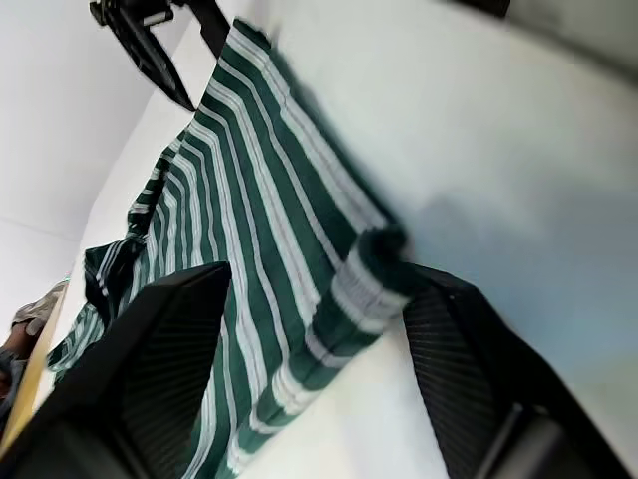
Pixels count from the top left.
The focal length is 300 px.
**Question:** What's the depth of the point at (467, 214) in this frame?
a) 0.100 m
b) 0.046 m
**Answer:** a

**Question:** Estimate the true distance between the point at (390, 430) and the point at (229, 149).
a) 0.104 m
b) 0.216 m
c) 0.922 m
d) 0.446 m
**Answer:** b

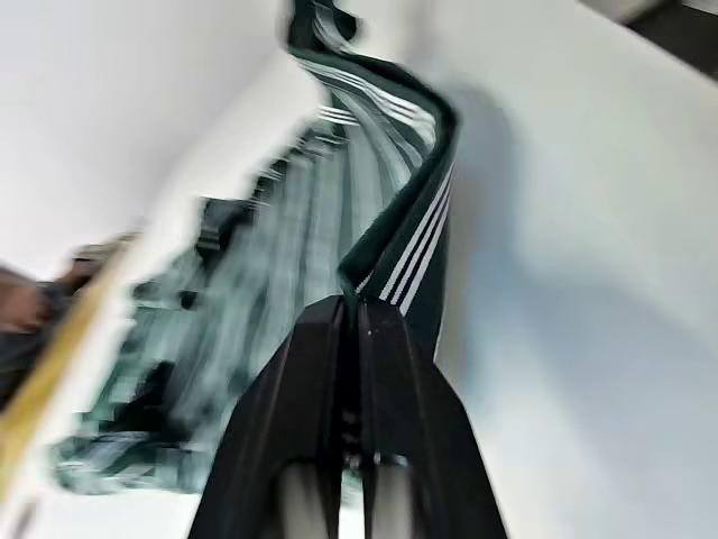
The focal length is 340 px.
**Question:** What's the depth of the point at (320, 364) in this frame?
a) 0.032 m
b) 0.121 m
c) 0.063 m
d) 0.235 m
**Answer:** c

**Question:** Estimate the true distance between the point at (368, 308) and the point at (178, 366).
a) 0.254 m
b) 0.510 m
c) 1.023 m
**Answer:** a

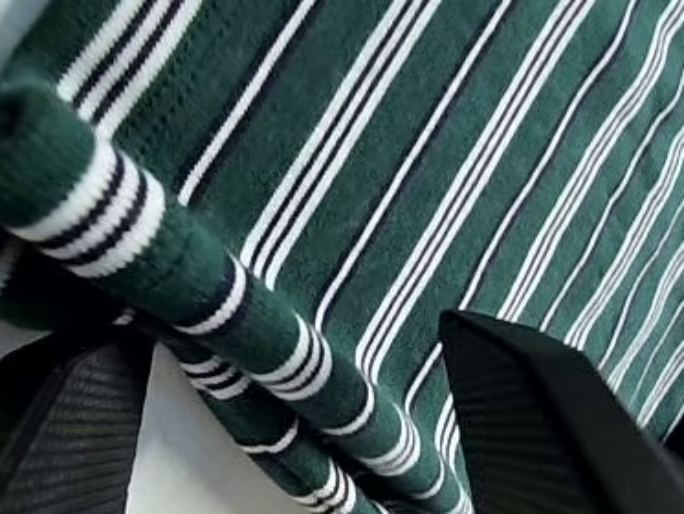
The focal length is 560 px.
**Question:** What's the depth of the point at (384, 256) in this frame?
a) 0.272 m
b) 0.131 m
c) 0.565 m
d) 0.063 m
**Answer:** b

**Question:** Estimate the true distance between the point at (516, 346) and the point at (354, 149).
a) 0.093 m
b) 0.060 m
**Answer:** b

